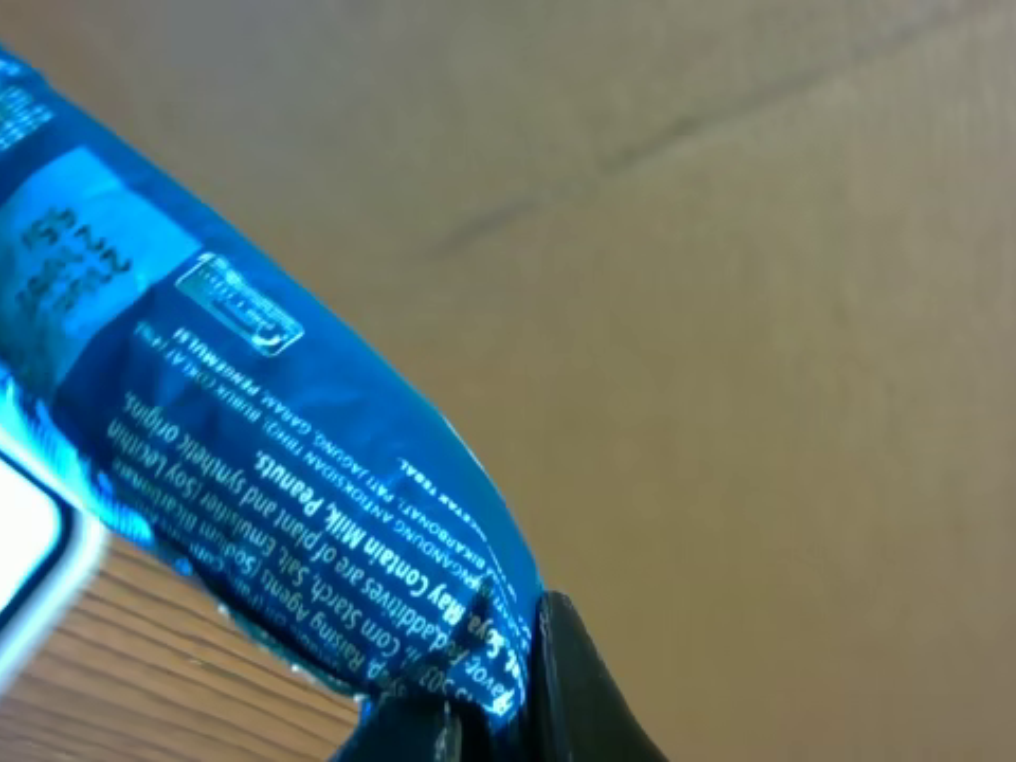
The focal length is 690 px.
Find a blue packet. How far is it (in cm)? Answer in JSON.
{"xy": [221, 422], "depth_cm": 7.4}
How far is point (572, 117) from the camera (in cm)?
18.1
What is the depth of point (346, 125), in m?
0.183
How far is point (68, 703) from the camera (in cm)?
23.0
